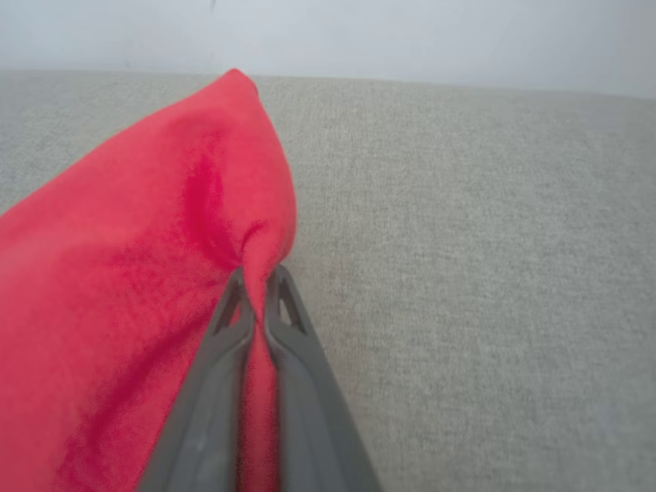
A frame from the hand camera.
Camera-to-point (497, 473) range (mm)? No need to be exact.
122mm.

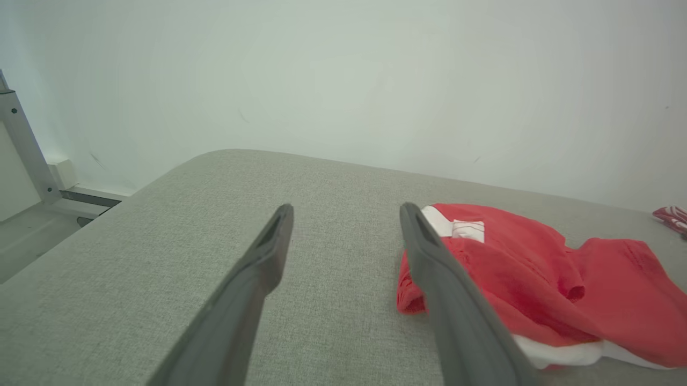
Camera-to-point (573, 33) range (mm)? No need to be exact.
488mm.

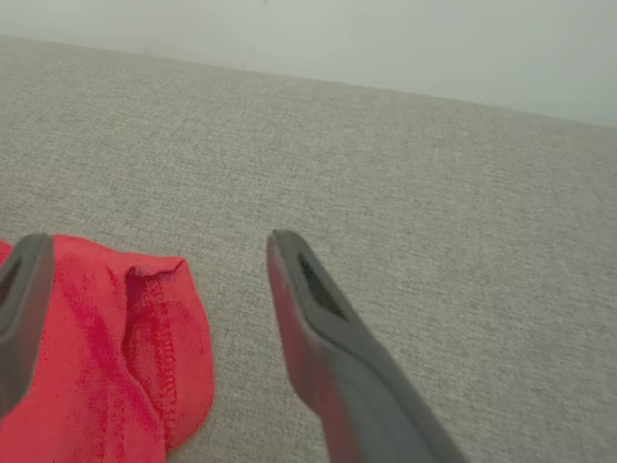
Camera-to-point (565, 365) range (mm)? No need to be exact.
201mm.

